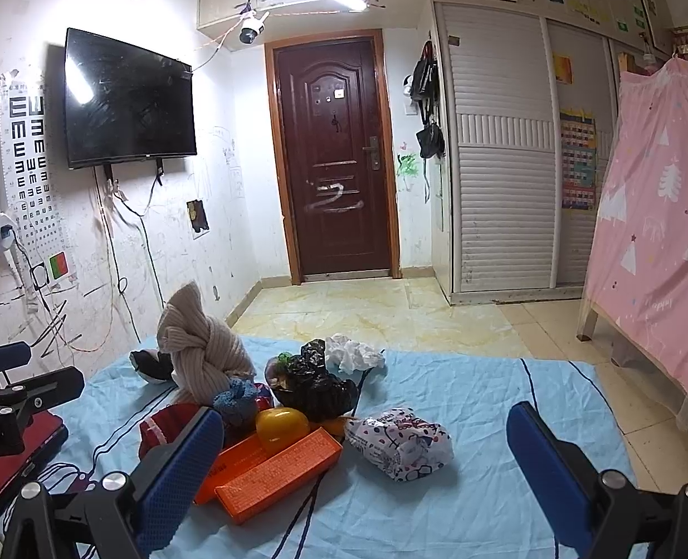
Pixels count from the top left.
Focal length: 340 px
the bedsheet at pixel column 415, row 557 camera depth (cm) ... 14.6
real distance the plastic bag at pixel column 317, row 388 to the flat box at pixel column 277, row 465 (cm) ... 6.7
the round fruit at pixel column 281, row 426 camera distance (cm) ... 22.6
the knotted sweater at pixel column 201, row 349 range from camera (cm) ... 25.8
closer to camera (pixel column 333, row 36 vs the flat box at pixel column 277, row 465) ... flat box at pixel column 277, row 465
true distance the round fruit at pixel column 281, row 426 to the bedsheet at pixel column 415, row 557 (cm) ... 13.0
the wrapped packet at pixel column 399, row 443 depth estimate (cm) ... 20.9
